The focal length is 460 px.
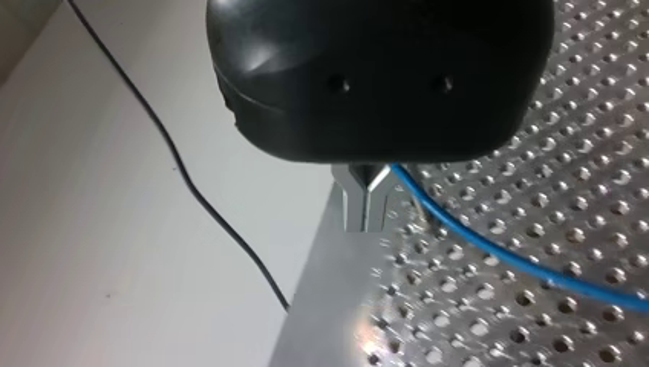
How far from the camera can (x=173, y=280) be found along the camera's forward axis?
1122 mm

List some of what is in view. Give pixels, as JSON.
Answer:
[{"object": "blue cable", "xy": [498, 254]}]

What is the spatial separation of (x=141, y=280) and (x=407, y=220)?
102.4 centimetres

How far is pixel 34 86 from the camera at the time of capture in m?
1.89

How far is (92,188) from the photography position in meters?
1.42

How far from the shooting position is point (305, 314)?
28.4 cm

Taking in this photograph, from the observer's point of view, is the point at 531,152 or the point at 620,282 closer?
the point at 620,282

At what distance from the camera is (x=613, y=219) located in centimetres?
25.1

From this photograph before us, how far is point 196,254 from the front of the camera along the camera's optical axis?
1.15 meters

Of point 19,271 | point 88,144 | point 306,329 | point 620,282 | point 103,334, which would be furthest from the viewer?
point 88,144

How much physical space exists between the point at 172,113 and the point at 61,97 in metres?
0.57

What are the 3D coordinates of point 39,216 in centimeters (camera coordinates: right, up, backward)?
(-89.8, -5.7, -144.2)

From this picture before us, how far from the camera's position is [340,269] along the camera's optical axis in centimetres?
29.1

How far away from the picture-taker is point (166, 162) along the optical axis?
1373 mm

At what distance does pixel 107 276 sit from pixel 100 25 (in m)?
1.32

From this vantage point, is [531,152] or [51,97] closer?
[531,152]

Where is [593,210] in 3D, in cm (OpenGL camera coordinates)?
(14.5, -0.7, -25.7)

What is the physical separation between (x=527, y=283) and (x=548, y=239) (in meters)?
0.03
